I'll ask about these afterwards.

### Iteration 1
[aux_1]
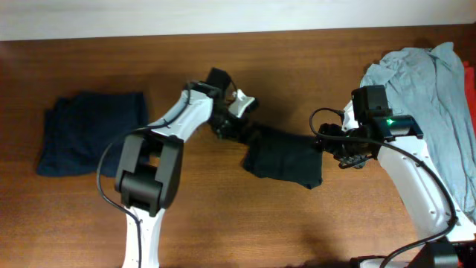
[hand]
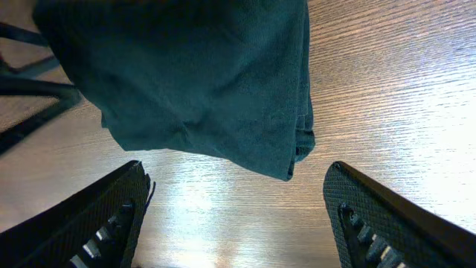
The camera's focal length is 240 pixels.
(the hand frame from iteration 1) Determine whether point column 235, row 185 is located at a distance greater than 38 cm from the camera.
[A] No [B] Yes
[A]
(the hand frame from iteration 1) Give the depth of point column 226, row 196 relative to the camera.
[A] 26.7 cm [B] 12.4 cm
[A]

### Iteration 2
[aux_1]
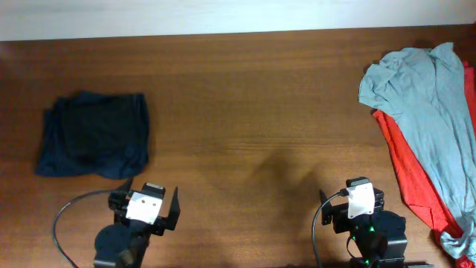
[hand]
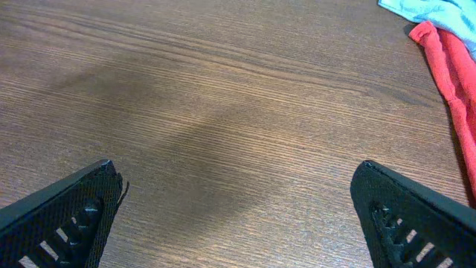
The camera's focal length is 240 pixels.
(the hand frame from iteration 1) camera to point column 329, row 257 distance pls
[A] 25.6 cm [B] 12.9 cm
[A]
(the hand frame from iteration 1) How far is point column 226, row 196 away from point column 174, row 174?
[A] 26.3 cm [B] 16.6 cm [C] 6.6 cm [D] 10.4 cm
[C]

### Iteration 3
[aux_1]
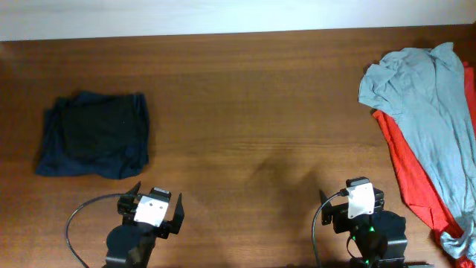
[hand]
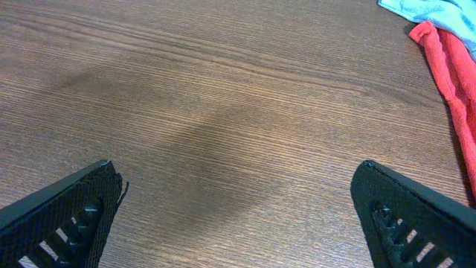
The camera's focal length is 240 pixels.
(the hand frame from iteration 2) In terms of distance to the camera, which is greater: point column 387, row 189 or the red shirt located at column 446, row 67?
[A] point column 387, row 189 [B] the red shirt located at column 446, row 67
[B]
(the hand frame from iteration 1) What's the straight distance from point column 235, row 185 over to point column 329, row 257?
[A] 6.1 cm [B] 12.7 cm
[B]
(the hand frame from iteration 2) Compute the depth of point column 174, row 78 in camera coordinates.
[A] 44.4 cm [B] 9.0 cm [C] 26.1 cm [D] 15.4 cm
[C]
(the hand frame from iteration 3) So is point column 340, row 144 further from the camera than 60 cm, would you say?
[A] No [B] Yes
[A]
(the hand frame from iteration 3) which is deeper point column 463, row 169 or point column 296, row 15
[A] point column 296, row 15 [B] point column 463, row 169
[A]
